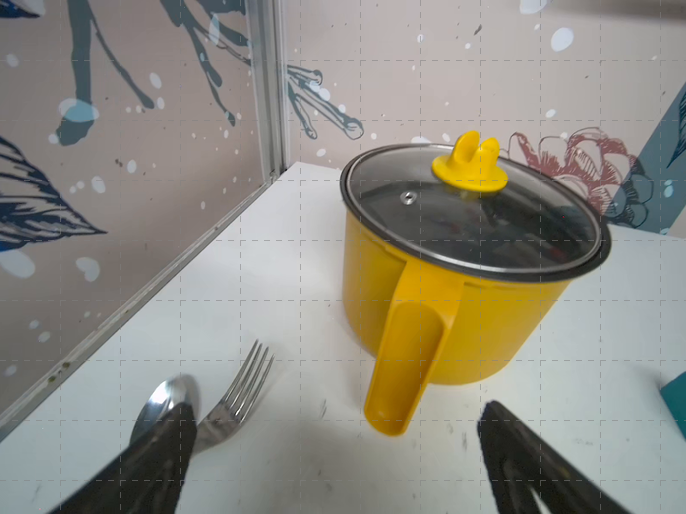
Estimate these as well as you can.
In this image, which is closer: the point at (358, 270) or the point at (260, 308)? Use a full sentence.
Of the point at (358, 270) and the point at (260, 308), the one in front from the camera's view is the point at (358, 270).
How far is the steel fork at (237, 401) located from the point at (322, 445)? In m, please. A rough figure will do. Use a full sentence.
As the crow flies, the steel fork at (237, 401) to the point at (322, 445) is 0.06 metres.
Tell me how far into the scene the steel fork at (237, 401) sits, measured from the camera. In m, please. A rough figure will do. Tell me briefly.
The depth of the steel fork at (237, 401) is 0.20 metres.
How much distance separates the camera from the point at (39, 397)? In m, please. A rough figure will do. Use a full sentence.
The point at (39, 397) appears at a camera distance of 0.25 metres.
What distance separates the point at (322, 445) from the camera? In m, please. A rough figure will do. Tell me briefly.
The point at (322, 445) sits 0.19 metres from the camera.
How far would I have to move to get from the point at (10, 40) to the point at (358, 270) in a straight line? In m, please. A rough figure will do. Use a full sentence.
The point at (358, 270) lies at a distance from the point at (10, 40) of about 0.28 metres.
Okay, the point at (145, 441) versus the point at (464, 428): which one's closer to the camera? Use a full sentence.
Between the point at (464, 428) and the point at (145, 441), the nearer to the camera turns out to be the point at (145, 441).
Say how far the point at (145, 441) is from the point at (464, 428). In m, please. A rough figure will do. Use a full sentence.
Between the point at (145, 441) and the point at (464, 428), the distance is 0.20 metres.
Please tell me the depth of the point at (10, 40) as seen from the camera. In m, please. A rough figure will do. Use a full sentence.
The distance from the camera to the point at (10, 40) is 0.19 metres.
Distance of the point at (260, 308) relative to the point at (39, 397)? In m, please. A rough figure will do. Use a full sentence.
The actual distance between the point at (39, 397) and the point at (260, 308) is close to 0.20 metres.
